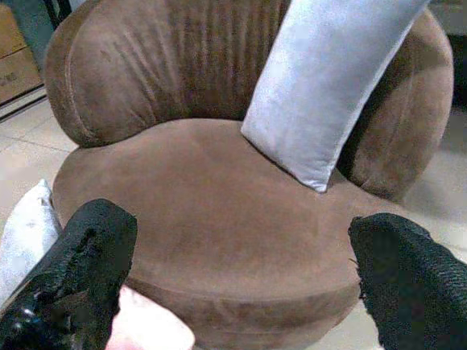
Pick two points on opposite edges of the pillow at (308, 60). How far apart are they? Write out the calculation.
Actual size ≈ 21.3 cm
Endpoints: (274, 42), (370, 94)
Size in pixels = sqrt((370 - 274)^2 + (94 - 42)^2) = 109 px
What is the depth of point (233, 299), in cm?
52.5
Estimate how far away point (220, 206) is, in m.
0.62
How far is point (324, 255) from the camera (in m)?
0.56
